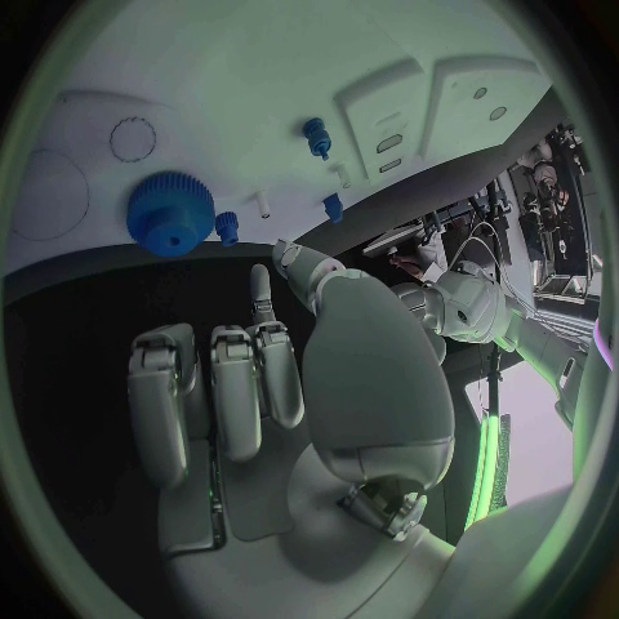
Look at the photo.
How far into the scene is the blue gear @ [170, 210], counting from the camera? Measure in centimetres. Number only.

7.8

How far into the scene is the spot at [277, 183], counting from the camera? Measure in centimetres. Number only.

13.2

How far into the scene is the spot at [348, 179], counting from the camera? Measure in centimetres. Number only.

13.7

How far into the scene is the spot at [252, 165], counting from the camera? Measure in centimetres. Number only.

10.1

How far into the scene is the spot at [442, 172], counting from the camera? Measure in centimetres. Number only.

18.9

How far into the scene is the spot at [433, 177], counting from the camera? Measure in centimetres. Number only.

20.2

